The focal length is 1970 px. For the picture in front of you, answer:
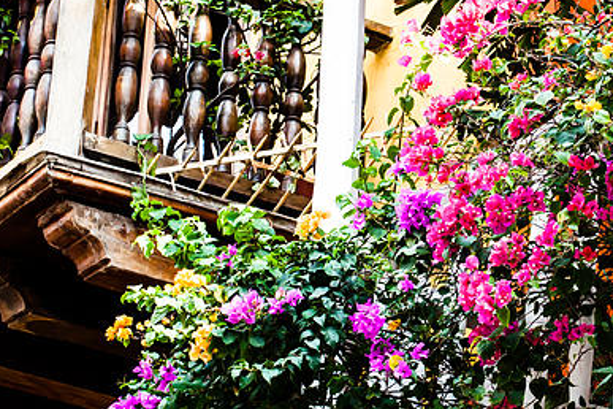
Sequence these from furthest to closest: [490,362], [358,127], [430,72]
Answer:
[430,72] → [358,127] → [490,362]

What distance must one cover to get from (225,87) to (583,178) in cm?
245

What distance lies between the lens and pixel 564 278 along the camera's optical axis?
458cm

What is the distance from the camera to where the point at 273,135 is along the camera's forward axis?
6.92 meters

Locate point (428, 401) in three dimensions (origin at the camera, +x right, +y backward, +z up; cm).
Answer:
(31, -496, -50)

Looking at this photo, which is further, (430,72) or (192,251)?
(430,72)

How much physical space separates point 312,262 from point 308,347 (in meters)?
0.27

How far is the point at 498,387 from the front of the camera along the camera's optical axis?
185 inches

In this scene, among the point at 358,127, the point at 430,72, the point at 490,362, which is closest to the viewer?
the point at 490,362

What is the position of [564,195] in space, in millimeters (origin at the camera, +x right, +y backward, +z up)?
(610, -4628, 20)

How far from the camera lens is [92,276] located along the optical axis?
6442mm

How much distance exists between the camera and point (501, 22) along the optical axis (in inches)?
199

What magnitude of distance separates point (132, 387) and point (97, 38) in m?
2.03

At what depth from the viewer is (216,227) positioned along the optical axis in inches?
260

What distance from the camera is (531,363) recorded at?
4.68 metres

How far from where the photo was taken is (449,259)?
4.93 metres

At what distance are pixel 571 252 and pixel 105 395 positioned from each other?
3.29 m

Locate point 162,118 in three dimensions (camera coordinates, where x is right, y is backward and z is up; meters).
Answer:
(-0.49, -6.75, 0.29)

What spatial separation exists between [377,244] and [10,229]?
73.5 inches

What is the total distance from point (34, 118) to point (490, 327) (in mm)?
2616

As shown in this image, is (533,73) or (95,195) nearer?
(533,73)

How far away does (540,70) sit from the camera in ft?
17.8

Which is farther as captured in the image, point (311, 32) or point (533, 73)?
point (311, 32)
